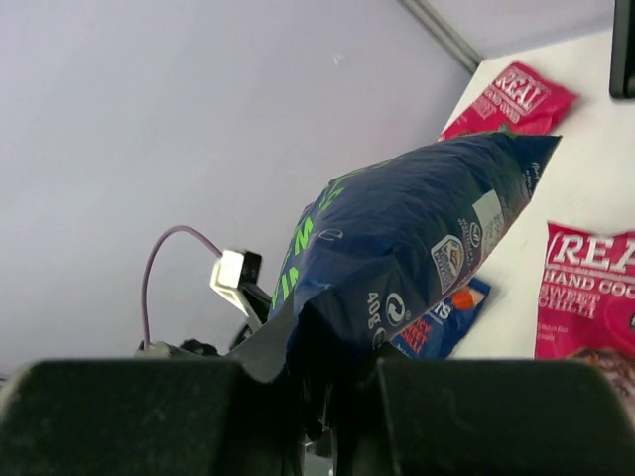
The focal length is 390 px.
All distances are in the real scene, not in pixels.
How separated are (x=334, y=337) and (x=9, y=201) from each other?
743mm

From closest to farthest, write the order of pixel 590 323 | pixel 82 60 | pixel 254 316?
pixel 254 316 < pixel 590 323 < pixel 82 60

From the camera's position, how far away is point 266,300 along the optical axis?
33.8 cm

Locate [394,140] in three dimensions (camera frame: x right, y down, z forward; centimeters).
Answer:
(16.4, -22.9, 87.3)

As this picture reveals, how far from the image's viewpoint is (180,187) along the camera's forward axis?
2.369ft

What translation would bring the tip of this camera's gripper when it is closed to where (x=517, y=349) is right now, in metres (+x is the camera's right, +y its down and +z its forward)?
(0.257, 0.121, 0.354)

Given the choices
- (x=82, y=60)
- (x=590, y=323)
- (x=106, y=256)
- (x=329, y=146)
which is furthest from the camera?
(x=329, y=146)

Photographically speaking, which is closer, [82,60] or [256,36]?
[82,60]

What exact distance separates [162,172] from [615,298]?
27.38 inches

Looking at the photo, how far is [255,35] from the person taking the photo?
71.1 cm

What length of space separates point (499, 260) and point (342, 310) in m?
0.563

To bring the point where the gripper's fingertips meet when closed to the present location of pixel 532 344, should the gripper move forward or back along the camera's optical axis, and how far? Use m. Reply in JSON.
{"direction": "forward", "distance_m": 0.341}

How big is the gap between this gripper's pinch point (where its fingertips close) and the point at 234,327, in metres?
0.724

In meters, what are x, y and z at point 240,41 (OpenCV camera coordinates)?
(-0.148, -0.367, 0.704)

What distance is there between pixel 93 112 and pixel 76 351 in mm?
433

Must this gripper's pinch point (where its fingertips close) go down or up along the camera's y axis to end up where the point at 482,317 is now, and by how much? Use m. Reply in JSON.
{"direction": "down", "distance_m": 0.091}

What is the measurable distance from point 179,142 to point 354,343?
0.701m

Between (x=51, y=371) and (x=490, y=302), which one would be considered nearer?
(x=51, y=371)

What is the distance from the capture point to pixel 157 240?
0.729 metres

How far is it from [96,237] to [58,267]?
0.267 ft

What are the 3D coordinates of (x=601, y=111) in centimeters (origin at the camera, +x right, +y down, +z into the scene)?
(41.0, -19.1, 56.2)

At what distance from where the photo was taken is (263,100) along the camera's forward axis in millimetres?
744

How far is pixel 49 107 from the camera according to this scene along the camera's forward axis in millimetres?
616

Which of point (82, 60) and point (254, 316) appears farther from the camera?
point (82, 60)

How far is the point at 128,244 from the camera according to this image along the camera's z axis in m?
0.710

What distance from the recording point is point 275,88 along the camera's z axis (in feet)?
2.453

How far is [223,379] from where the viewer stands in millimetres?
40
